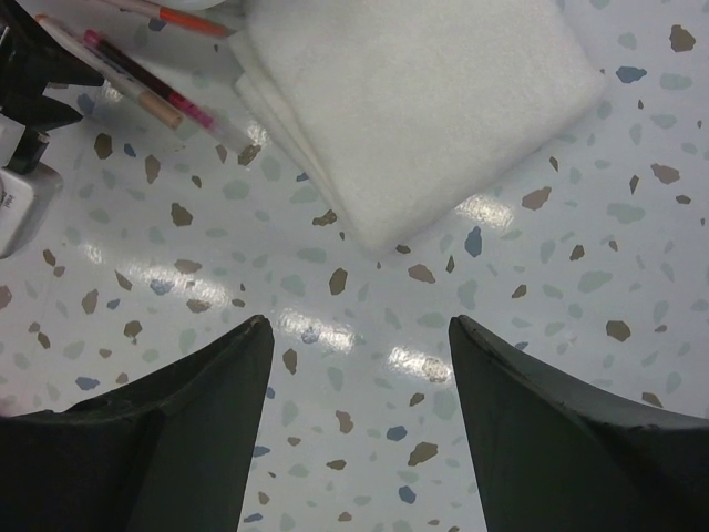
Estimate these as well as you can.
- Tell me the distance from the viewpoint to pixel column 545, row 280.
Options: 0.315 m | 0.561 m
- 0.315 m
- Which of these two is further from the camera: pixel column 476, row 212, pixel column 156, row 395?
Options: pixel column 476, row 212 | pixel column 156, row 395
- pixel column 476, row 212
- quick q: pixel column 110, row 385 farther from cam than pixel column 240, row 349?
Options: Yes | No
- Yes
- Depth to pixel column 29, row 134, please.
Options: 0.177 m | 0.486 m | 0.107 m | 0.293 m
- 0.177 m
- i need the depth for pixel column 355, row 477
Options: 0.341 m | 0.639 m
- 0.341 m
